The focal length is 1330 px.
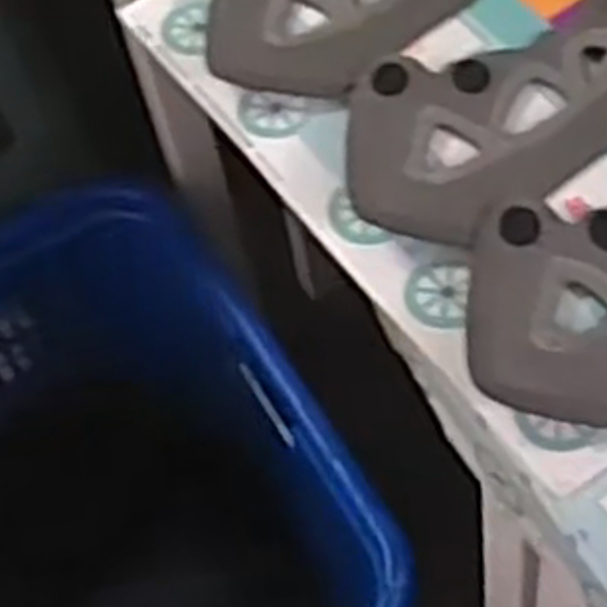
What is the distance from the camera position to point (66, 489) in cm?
119.2

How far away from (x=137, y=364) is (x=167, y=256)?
0.105 m

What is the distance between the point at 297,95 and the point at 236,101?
33 mm

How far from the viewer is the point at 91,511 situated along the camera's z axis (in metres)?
1.185

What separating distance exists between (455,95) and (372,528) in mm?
410

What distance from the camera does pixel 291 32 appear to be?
750mm

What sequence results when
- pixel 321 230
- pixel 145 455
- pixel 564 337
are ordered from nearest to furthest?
pixel 564 337 < pixel 321 230 < pixel 145 455

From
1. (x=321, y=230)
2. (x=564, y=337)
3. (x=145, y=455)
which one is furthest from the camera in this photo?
(x=145, y=455)

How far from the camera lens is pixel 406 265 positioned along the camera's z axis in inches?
25.60

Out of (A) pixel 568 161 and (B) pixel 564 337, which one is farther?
(A) pixel 568 161

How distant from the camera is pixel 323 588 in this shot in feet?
4.118

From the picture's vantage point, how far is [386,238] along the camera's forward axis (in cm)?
65.8

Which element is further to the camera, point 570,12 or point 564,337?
point 570,12

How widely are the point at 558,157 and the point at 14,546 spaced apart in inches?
27.33

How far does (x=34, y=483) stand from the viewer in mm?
1197

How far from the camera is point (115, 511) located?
1.185 meters

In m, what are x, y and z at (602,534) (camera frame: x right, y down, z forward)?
(0.127, 0.098, 0.552)

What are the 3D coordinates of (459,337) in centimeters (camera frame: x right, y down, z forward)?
(7.1, 1.6, 60.4)

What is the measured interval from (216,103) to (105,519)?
564mm

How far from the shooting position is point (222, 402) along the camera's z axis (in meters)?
1.252

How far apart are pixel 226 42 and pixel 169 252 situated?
20.94 inches

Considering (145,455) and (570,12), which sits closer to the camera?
(570,12)

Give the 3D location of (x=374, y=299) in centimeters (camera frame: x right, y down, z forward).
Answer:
(3.5, -0.2, 64.8)
